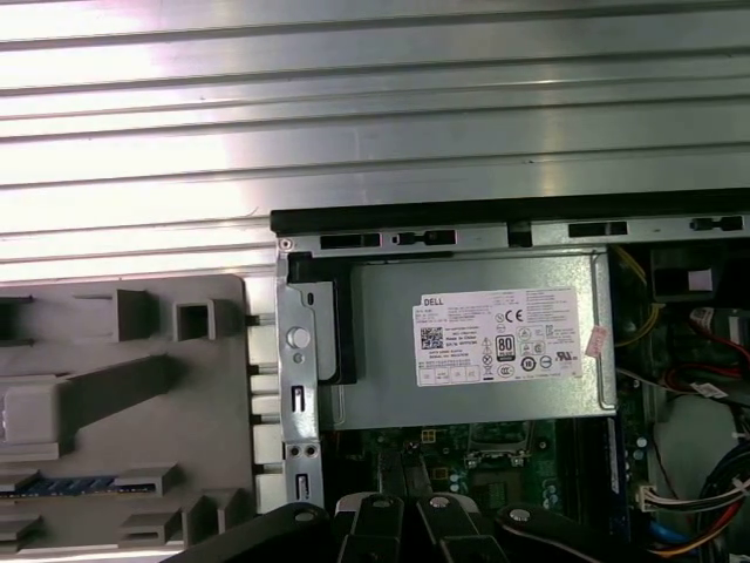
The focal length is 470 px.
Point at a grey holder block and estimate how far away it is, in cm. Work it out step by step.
Pixel: (134, 323)
Endpoints: (113, 292), (117, 342)
Apparent size = √((117 - 113)² + (342 - 292)²) = 50 px
Physical size ≈ 3.5 cm
Distance = focal length · physical size / apparent size = 470 · 3.5 / 50 = 32.9 cm
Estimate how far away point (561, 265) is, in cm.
21.6
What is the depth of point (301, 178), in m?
0.381
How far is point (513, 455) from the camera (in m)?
0.350
